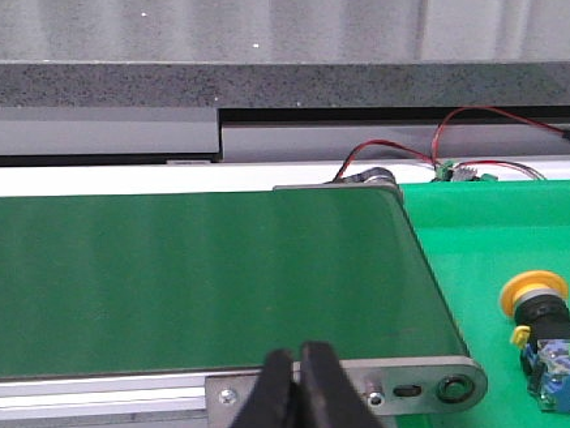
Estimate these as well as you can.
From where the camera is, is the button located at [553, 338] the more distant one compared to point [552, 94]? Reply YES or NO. NO
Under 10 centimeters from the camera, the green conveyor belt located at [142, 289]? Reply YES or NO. NO
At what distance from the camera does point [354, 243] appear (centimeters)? 33.8
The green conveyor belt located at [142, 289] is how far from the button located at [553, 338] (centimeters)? 20.9
